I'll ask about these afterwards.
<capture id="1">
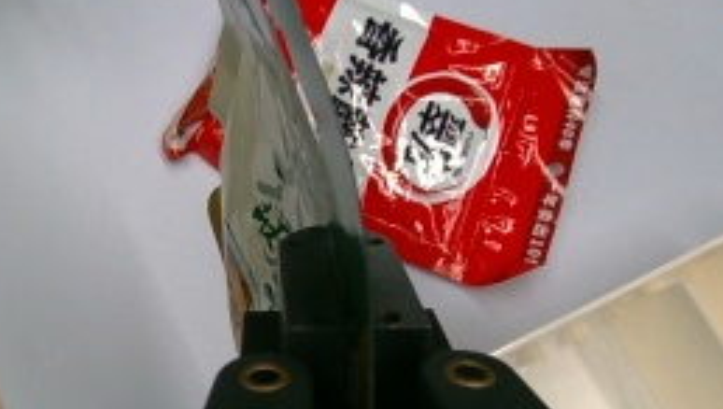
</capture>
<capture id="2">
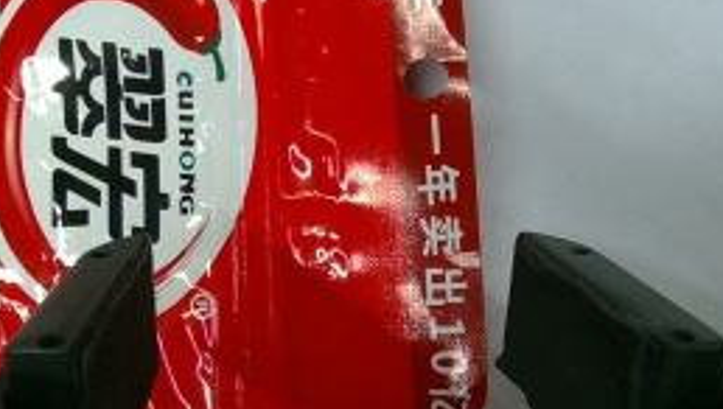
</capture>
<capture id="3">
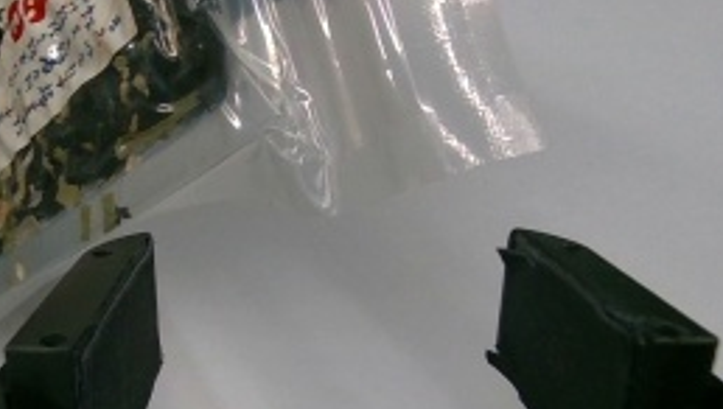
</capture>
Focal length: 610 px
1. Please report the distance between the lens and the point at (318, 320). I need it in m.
around 0.218m
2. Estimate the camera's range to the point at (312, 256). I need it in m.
around 0.241m
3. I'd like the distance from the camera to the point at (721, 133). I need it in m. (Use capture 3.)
around 0.272m
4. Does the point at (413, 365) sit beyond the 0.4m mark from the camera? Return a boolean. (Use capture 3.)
false
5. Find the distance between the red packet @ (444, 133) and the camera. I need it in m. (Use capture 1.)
around 0.361m
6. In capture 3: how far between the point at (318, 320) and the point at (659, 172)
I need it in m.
around 0.148m
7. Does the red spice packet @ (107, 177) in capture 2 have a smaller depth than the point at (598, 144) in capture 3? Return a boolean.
true
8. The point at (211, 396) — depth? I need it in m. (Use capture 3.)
around 0.198m
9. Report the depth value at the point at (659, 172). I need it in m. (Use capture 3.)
around 0.258m
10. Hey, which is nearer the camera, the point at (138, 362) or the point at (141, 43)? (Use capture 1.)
the point at (138, 362)
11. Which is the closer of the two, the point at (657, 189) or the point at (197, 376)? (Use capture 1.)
the point at (197, 376)
